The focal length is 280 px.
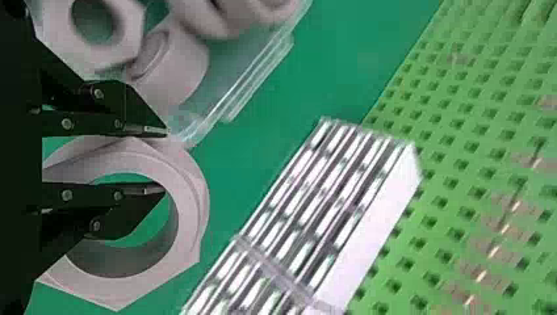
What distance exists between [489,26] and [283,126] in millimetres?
651

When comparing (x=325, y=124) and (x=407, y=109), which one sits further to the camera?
(x=407, y=109)

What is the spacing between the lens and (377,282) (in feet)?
1.835

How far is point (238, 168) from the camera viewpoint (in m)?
0.547

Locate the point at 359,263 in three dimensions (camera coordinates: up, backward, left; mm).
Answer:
(-193, -529, -149)

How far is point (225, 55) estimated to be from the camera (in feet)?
1.248

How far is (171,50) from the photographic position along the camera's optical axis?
299 mm

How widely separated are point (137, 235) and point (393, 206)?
1.508ft

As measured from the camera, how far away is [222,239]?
1.887 ft

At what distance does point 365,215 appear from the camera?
0.486 meters

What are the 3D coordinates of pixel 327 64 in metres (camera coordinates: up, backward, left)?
(0.210, -0.626, -0.106)

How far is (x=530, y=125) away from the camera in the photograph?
57.9 cm

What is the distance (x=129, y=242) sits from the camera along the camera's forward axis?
1.448 feet

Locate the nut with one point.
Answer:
(191, 217)

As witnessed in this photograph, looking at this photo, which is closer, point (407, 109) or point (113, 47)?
point (113, 47)

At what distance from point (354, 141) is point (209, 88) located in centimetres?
33.2

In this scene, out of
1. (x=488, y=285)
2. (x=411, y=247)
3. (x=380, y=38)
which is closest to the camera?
(x=488, y=285)

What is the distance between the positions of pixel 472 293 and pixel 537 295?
0.284 feet
